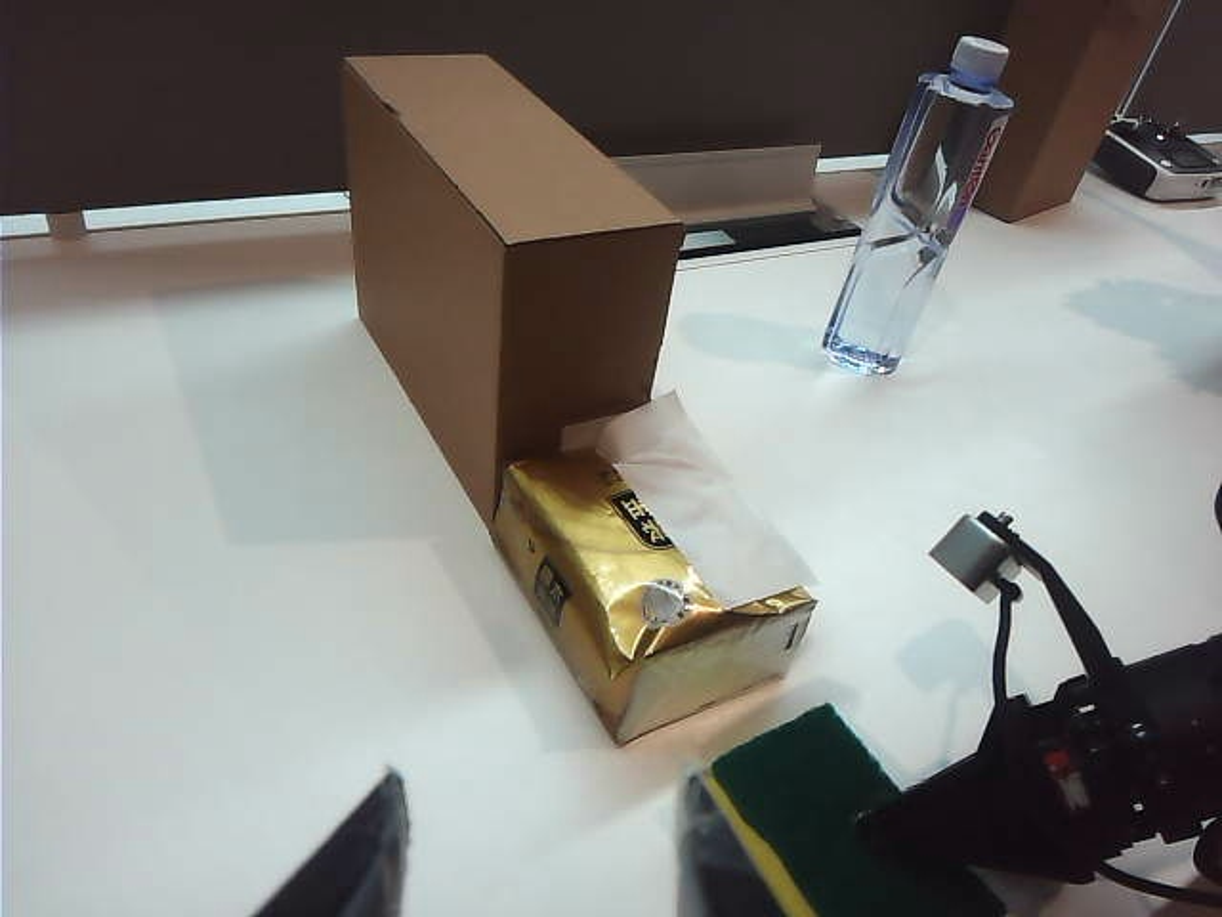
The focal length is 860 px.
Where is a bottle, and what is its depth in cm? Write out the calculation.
Location: (957, 115)
Edges: (878, 187), (960, 221)
Size in the image = sqrt((960 - 878)**2 + (221 - 187)**2) = 89 px
Real size ~ 5.9 cm
Distance = focal length * real size / size in the image = 860 * 5.9 / 89 = 57.0 cm
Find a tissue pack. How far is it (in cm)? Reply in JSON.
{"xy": [646, 640], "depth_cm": 35.9}
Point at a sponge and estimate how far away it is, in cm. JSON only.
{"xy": [791, 791], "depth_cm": 36.6}
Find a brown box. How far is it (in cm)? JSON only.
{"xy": [516, 258], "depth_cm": 36.5}
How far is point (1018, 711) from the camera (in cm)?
31.2
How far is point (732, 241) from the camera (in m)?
0.82
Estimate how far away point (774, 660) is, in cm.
41.2
